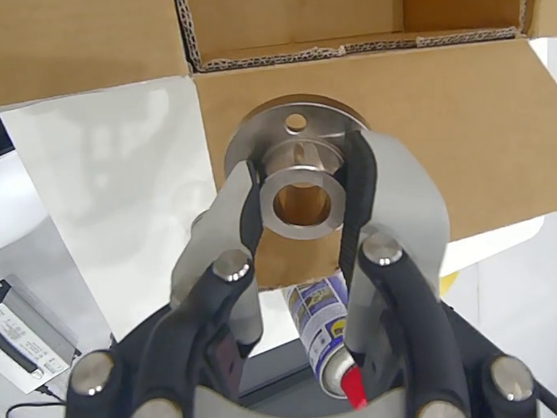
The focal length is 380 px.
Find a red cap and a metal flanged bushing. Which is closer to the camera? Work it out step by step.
Red cap: at (350, 382), depth ≈ 29.4 cm
Metal flanged bushing: at (294, 139), depth ≈ 12.6 cm
Compare the depths: 12.6 < 29.4
Closer to the camera: metal flanged bushing
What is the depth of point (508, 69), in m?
0.243
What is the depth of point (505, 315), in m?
1.546
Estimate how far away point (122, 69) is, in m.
0.187
